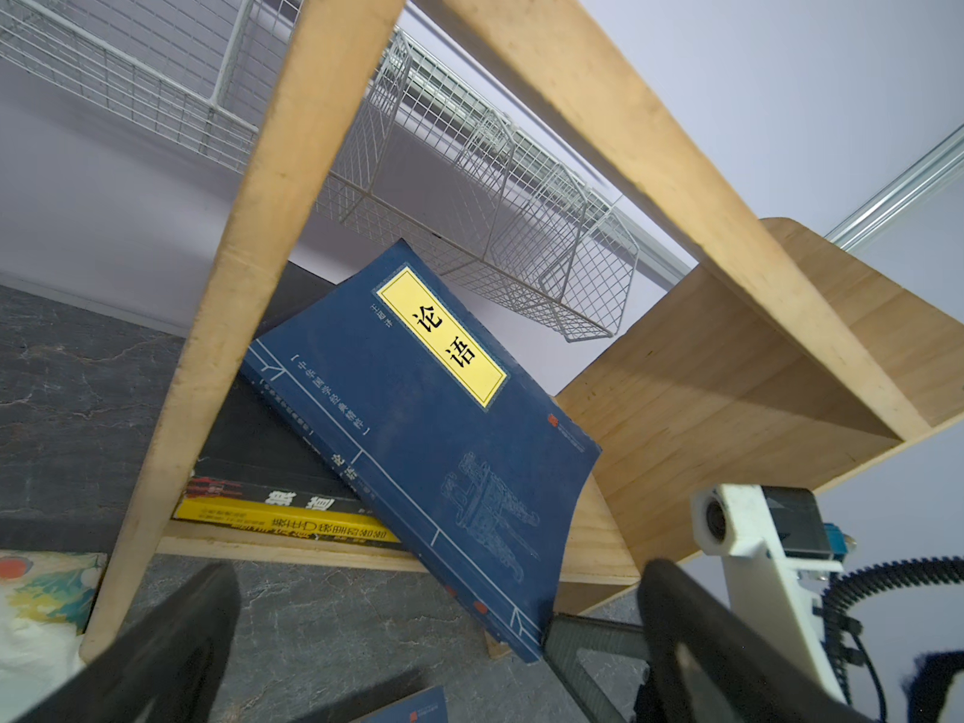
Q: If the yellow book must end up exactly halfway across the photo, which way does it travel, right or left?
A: right
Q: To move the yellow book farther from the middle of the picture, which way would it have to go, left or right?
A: left
